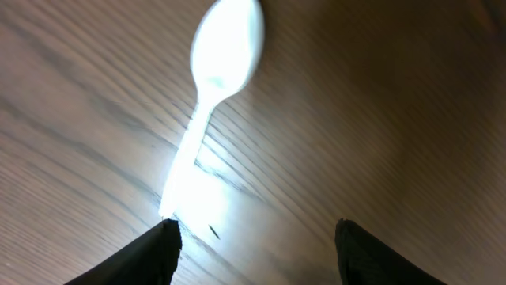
[request] Please state the horizontal and vertical adjustment that aligns the gripper's axis with the spoon at (227, 46). Answer in a sentence.
[reply] Shift 1.7 cm left and 5.6 cm up.
[request] distance left right from fingers to the utensil handle at (179, 172)? Tell me briefly.
[reply] 5.6 cm left, more or less.
[request] If the gripper moves 7.7 cm in the direction it points, is it still short of the spoon at (227, 46), or not? Answer yes or no.
[reply] Yes
